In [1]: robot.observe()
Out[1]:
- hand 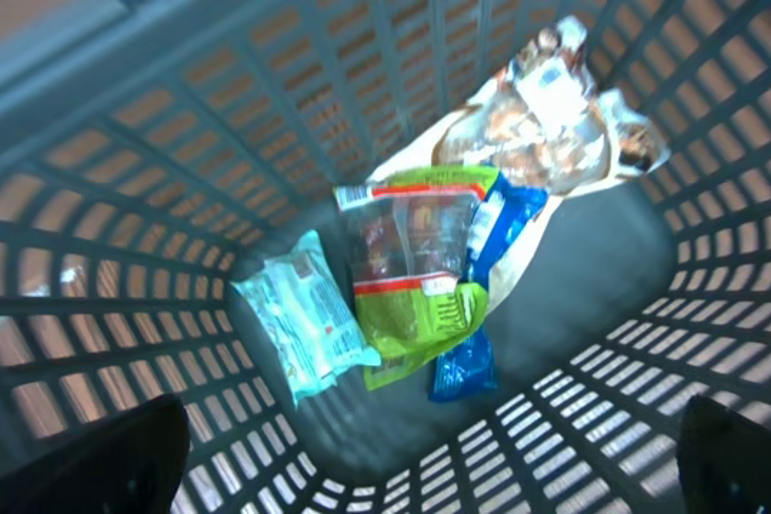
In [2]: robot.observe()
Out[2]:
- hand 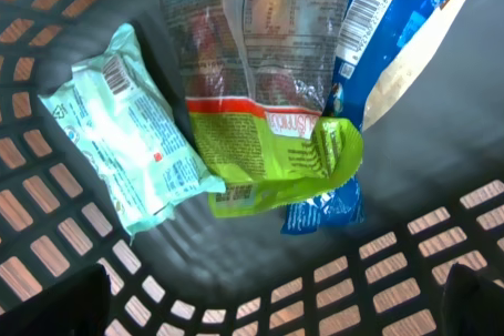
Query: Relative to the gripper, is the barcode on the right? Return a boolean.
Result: false
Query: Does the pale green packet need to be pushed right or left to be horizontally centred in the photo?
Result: right
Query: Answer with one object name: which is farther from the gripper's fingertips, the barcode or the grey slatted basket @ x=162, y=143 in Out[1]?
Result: the barcode
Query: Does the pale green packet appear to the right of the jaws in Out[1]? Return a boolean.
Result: false
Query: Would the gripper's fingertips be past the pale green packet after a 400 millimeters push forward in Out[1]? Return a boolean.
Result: true
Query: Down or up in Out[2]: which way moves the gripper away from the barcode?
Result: down
